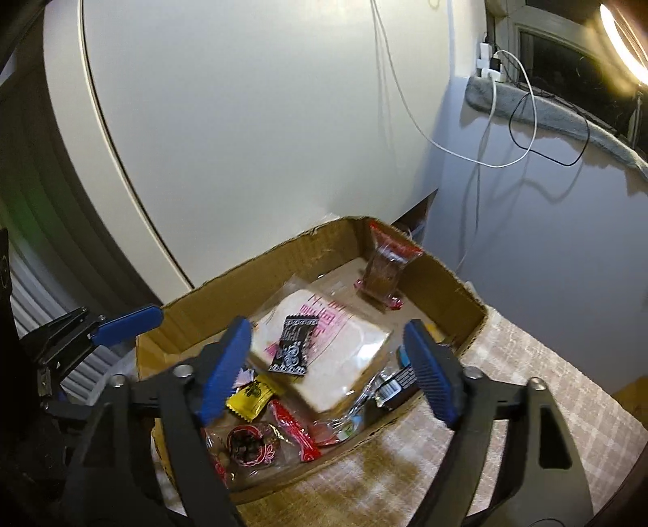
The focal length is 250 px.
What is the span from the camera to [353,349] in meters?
0.167

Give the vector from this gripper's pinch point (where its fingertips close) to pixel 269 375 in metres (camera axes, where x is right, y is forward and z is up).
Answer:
(-0.044, 0.042, -0.054)

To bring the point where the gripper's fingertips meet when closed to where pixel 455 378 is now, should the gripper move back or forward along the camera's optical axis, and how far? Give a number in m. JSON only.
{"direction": "back", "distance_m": 0.064}

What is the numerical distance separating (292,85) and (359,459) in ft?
1.200

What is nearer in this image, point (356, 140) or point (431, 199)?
point (356, 140)

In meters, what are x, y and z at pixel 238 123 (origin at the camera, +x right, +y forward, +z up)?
(-0.089, 0.219, 0.136)

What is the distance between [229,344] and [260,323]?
117mm

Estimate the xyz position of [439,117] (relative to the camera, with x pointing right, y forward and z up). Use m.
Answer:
(0.258, 0.462, 0.315)

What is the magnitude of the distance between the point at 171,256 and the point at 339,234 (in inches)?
7.45

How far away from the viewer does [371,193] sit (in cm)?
43.7

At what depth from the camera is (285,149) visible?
0.901 feet

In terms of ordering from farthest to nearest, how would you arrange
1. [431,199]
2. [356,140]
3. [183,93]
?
[431,199] > [356,140] > [183,93]

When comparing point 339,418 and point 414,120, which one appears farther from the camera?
point 414,120

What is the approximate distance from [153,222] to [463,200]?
2.227 ft

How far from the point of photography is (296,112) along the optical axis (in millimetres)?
256

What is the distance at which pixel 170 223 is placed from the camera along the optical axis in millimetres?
221

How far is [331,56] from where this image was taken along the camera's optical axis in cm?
23.6

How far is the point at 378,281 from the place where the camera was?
224mm

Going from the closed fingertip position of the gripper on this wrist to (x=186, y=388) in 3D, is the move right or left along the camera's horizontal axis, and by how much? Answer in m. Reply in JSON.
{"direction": "left", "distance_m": 0.045}

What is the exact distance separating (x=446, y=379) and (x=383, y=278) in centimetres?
15.7

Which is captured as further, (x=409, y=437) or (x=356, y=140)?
(x=356, y=140)

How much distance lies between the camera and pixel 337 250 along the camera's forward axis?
27.2 cm

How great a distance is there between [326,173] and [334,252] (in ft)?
0.434

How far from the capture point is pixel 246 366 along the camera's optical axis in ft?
0.610

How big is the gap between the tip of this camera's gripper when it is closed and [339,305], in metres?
0.068

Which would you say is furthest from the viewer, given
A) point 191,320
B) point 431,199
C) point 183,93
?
point 431,199

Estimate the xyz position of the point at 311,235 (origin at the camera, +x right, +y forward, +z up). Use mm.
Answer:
(-14, 249, 20)
